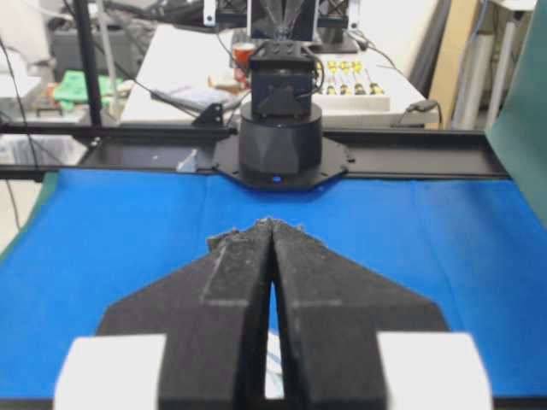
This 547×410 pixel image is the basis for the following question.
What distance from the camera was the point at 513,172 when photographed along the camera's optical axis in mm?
763

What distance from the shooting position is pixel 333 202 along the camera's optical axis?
2.366 feet

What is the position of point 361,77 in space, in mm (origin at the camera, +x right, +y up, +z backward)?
(204, 304, -1245)

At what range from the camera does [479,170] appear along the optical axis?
793 millimetres

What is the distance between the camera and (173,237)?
2.163 ft

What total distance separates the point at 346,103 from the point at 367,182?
14.05 inches

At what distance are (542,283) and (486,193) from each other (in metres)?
0.188

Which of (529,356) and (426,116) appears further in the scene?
(426,116)

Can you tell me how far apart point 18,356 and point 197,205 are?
29.0cm

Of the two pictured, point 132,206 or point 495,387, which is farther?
point 132,206

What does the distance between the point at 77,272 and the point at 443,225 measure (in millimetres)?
427

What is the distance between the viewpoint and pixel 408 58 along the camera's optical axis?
2.631m

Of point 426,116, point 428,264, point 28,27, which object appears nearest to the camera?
point 428,264

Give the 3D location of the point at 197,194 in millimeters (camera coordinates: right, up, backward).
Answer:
(-98, 25, -743)

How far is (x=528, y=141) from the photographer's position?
2.451ft

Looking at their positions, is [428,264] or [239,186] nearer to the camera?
[428,264]

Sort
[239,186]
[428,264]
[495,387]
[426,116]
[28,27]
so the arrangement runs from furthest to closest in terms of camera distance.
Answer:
1. [28,27]
2. [426,116]
3. [239,186]
4. [428,264]
5. [495,387]

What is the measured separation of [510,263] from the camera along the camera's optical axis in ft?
1.979

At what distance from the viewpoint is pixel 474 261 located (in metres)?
0.609

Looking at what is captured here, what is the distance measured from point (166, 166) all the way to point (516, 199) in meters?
0.486

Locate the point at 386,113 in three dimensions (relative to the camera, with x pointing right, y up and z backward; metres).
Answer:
(0.225, 0.193, -1.072)

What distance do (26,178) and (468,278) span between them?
61.8cm

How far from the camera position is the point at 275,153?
0.737 meters
